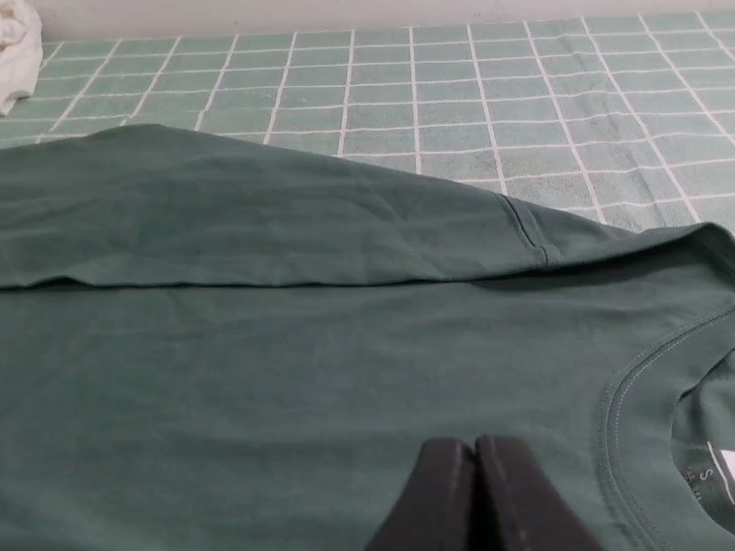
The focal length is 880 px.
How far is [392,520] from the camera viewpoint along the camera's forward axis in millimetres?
92

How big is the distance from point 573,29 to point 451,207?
33.4 cm

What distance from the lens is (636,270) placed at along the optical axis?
0.421 m

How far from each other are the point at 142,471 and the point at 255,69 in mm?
428

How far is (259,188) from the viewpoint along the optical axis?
0.501 metres

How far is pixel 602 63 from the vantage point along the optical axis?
662 mm

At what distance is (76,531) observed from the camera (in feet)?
1.033

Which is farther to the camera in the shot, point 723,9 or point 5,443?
point 723,9

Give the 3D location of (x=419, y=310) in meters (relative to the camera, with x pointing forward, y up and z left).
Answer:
(0.410, -0.016, -0.024)

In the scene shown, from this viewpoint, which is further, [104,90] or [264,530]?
[104,90]

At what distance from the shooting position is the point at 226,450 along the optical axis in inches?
13.49

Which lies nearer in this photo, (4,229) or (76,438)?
(76,438)

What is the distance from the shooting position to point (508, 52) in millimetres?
695

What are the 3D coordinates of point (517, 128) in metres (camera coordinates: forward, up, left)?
(0.573, 0.097, -0.099)

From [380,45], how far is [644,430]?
477mm

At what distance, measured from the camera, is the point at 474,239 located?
1.487ft

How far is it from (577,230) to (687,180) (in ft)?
0.307

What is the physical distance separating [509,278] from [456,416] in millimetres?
101

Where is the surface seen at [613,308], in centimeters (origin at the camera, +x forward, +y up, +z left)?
(39.9, -1.5, -11.4)

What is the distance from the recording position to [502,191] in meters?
0.500

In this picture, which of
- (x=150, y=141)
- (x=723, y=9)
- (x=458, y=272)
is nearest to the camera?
(x=458, y=272)

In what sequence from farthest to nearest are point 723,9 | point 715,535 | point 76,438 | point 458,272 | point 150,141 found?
point 723,9 > point 150,141 > point 458,272 > point 76,438 > point 715,535

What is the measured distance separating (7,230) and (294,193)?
151mm
